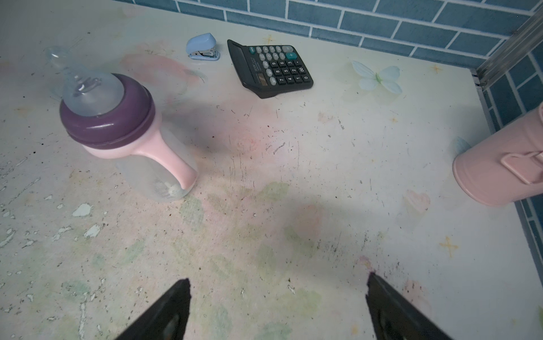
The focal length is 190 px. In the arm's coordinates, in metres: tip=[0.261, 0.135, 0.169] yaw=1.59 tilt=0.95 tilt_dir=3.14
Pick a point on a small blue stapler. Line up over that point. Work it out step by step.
Small blue stapler: pixel (200, 45)
Spot straight below the gripper: (271, 284)
Offset right in the picture ≈ -0.146 m
Offset up in the picture ≈ 0.390 m
Picture right, in the arm's axes = (cos(yaw), sin(yaw)) = (cos(1.59), sin(1.59)) = (-0.019, 1.000)
Picture up, in the arm's axes = (-sin(yaw), cos(yaw)) = (-1.000, -0.019)
Move = offset right × picture right + offset up × picture up = -0.146 × (-0.019, 1.000) + 0.390 × (-1.000, -0.019) = (-0.387, -0.153) m
Target = tip + move = (0.261, 0.135) + (-0.387, -0.153) = (-0.126, -0.018) m
Distance to move = √((-0.387)² + (-0.153)²) = 0.416 m
Lined up before moving (within 0.02 m)? 0.416 ≥ 0.02, so no
